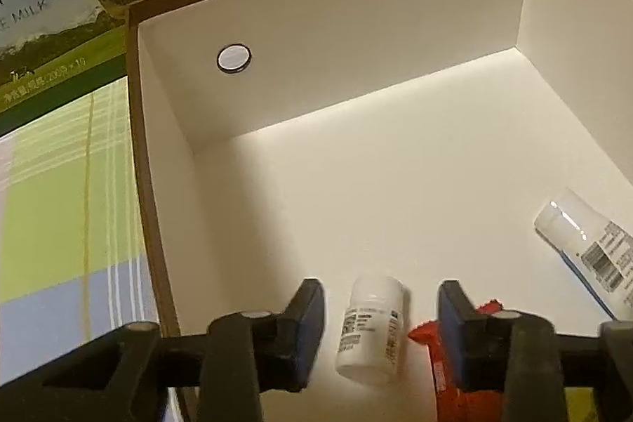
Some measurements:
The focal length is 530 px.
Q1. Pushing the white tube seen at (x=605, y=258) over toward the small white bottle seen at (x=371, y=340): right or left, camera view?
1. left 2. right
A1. 1. left

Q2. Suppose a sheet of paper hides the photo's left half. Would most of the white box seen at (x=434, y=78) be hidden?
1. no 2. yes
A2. 1. no

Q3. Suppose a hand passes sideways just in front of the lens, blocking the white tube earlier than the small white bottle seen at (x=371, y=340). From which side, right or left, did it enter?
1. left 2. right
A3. 2. right

